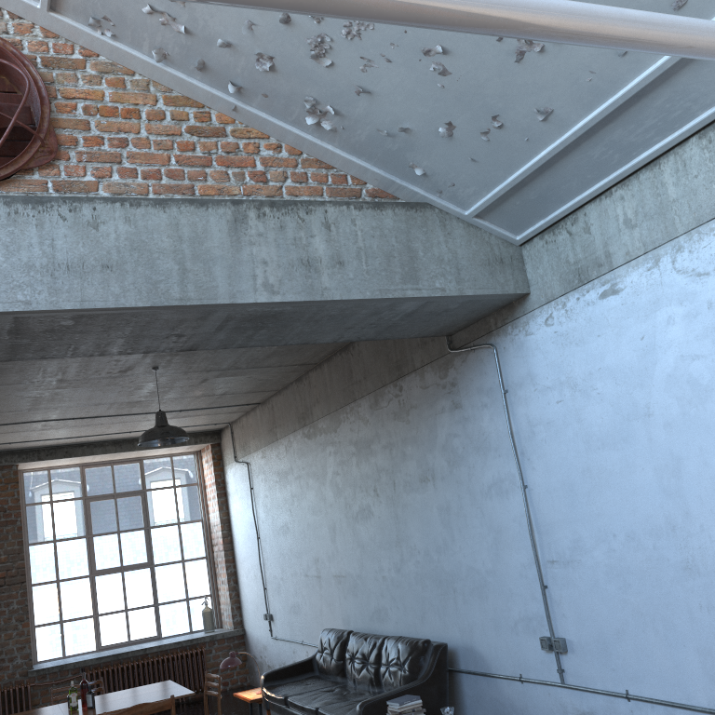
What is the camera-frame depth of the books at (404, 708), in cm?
613.7
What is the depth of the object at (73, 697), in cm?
710.7
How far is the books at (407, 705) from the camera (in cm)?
613.2
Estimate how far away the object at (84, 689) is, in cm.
719.1
